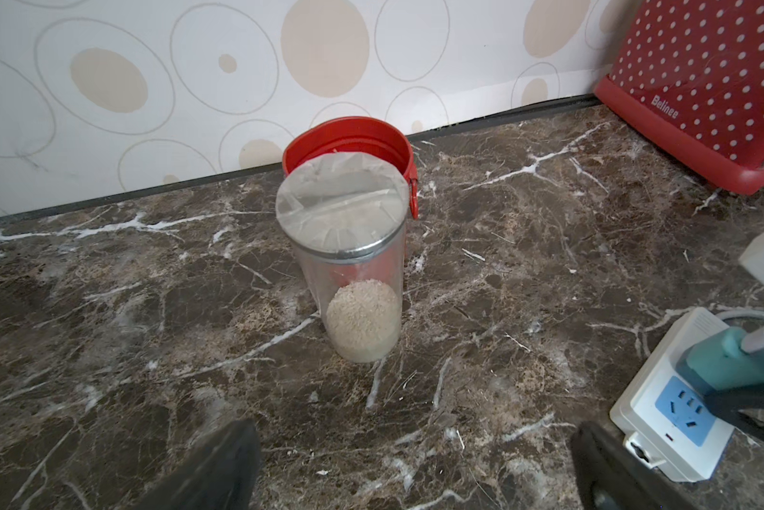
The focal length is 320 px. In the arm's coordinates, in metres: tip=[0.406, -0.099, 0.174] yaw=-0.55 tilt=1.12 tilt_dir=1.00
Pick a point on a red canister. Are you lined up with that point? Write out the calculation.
Red canister: pixel (350, 143)
Where the gripper would land if lowered vertically: (404, 485)
Offset right in the image ≈ -0.051 m
Offset up in the image ≈ 0.229 m
Image right, in the arm's axes = (cos(yaw), sin(yaw)) = (cos(-0.55), sin(-0.55)) = (0.853, -0.523)
Image up, in the arm's axes = (-sin(yaw), cos(yaw)) = (0.523, 0.853)
Move = offset right · image right + offset up · image up = -0.051 · (0.853, -0.523) + 0.229 · (0.523, 0.853) = (0.076, 0.222) m
New position = tip + move = (0.406, -0.099) + (0.076, 0.222) = (0.482, 0.123) m
Length of the move = √(0.076² + 0.222²) = 0.235 m
Lined up (within 0.02 m)? 0.235 ≥ 0.02, so no
